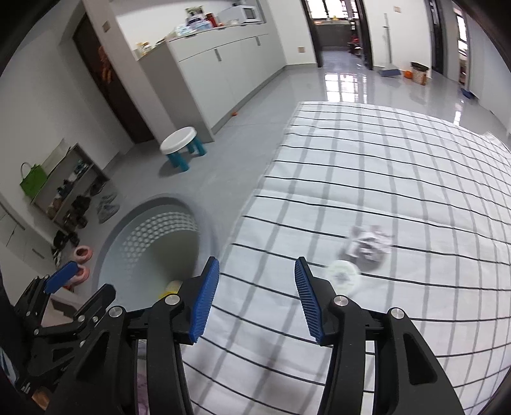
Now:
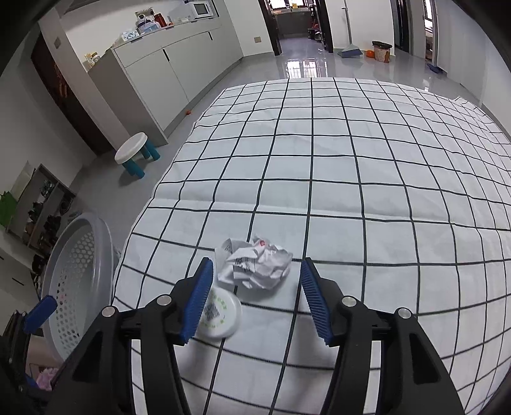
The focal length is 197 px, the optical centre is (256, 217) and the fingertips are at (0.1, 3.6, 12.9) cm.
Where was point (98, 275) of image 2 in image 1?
[207, 252]
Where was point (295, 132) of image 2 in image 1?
[376, 155]
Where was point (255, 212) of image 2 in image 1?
[360, 211]
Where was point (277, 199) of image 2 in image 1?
[374, 204]
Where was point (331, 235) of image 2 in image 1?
[409, 232]
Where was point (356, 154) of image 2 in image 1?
[420, 179]
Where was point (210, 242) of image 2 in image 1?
[327, 229]
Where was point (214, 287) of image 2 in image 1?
[341, 260]
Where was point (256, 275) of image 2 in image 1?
[375, 250]
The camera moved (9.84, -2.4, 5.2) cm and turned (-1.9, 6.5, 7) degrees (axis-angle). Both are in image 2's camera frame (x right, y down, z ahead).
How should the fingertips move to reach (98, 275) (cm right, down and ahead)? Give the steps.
Match in image 1: (207, 252)
Lens distortion: too large to triangulate
Estimated depth ≈ 15.6 cm
Right of the camera ≈ -17.3 cm
Down from the camera ≈ 6.3 cm
From the fingertips = (right, down, depth) - fingertips = (-17.3, 6.3, 15.6) - (0.1, 3.6, 12.9) = (-17.4, 2.7, 2.7) cm
Would closing now pinch that exact spot? no
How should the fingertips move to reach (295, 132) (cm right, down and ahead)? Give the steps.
Match in image 1: (376, 155)
Lens distortion: too large to triangulate
Estimated depth ≈ 22.2 cm
Right of the camera ≈ 4.8 cm
Down from the camera ≈ -10.5 cm
From the fingertips = (right, down, depth) - fingertips = (4.8, -10.5, 22.2) - (0.1, 3.6, 12.9) = (4.7, -14.1, 9.3) cm
Would closing now pinch that exact spot? no
